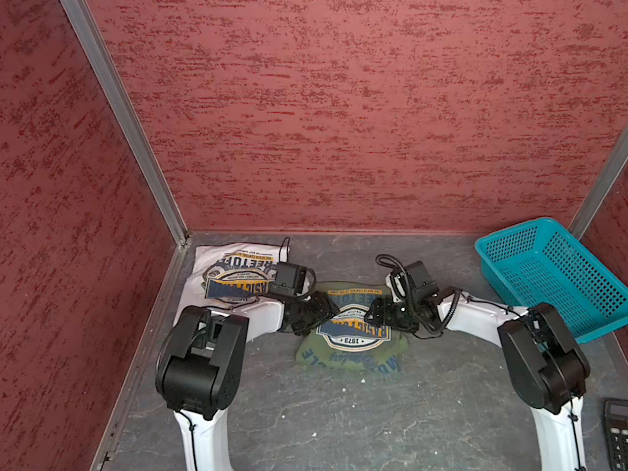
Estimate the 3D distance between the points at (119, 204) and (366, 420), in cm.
75.6
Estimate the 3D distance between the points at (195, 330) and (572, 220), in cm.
112.9
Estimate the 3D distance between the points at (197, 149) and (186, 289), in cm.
36.1
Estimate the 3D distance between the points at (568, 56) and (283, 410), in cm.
97.8
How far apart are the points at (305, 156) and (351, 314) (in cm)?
42.3
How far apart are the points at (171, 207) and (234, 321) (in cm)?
76.1
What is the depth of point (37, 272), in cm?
71.6
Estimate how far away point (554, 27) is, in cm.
83.2
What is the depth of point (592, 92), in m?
0.936
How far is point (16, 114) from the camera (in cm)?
67.0
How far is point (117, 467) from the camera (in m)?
0.822
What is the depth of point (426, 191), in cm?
114.9
